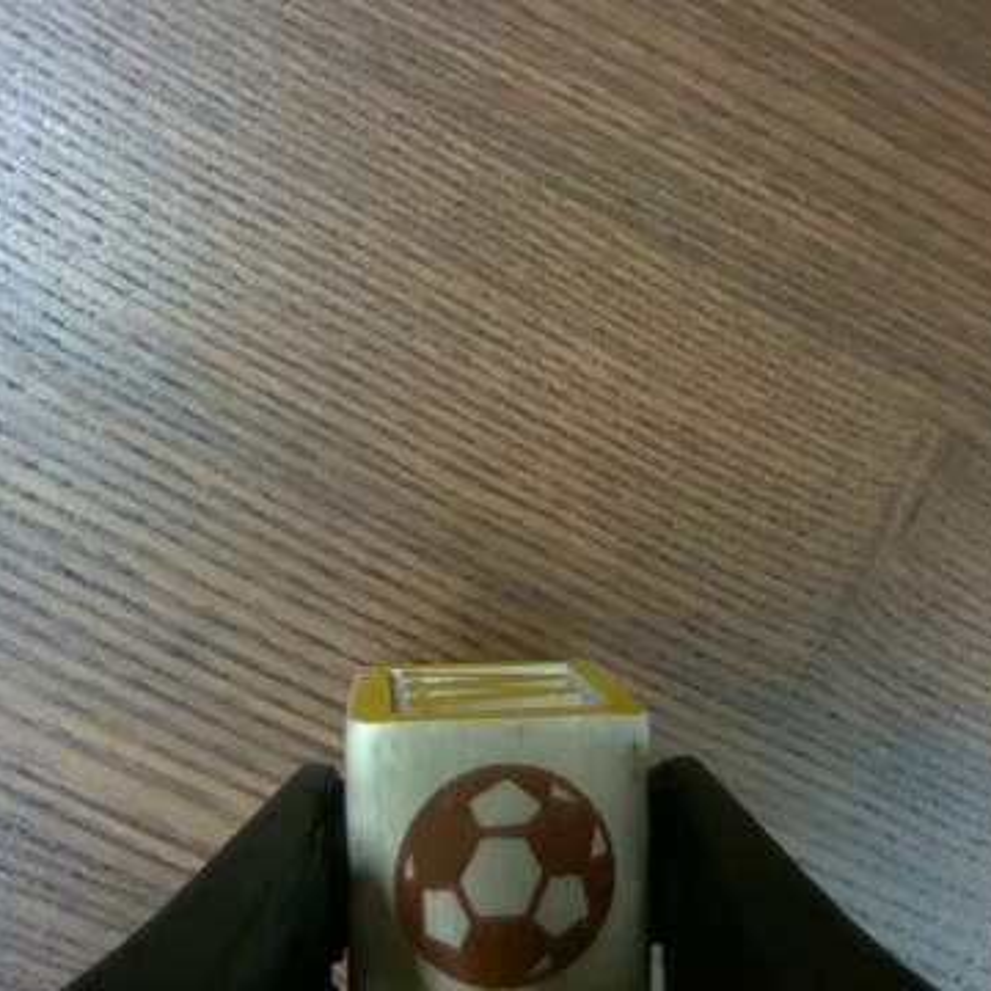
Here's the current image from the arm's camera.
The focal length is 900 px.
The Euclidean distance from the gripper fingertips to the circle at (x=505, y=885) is 2.0 cm.
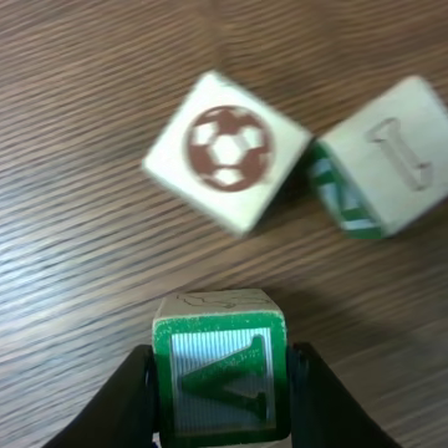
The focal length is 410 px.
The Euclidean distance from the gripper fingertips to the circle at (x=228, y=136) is 5.6 cm.
